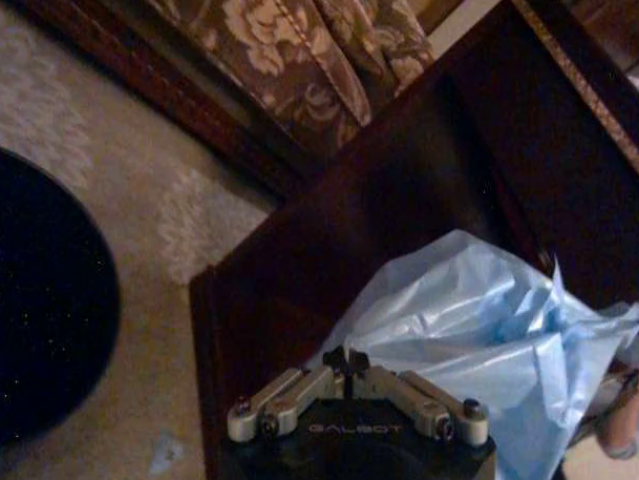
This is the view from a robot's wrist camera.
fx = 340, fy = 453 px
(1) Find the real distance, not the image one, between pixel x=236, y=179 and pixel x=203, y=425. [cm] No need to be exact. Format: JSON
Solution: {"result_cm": 64}
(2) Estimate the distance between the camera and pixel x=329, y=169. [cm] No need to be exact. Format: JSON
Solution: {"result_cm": 69}
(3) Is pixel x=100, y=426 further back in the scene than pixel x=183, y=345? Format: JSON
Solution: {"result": false}
